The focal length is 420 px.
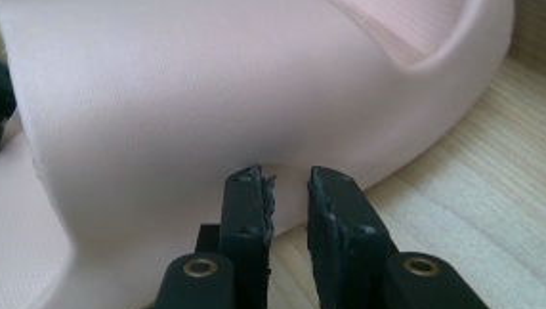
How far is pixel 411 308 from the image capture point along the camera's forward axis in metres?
0.060

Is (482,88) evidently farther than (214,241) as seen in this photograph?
Yes

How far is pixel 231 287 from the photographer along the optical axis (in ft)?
0.208

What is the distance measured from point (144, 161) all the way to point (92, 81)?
19 millimetres

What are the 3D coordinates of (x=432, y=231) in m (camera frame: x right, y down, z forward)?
(0.048, 0.023, 0.125)

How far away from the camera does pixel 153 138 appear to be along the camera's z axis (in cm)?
8.7

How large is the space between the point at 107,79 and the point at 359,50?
5.6 cm

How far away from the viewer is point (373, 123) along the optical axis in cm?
10.9

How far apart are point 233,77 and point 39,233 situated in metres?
0.092

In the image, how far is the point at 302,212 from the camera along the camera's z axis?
119 millimetres

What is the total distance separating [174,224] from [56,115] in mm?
36

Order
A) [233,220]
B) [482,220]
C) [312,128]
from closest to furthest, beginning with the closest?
1. [233,220]
2. [312,128]
3. [482,220]

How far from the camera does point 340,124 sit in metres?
0.103

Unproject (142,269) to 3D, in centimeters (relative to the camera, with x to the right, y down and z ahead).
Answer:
(-3.4, 3.0, 10.5)

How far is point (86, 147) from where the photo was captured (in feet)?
0.270

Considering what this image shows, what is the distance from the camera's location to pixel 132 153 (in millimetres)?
86

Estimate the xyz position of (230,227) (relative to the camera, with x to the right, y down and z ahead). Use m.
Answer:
(-0.008, 0.013, 0.074)

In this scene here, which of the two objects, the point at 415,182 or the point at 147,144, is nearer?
the point at 147,144

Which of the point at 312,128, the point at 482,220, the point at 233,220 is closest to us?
the point at 233,220

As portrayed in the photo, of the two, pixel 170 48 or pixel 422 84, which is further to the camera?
pixel 422 84

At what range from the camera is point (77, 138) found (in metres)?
0.081

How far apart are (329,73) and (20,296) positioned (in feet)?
0.353
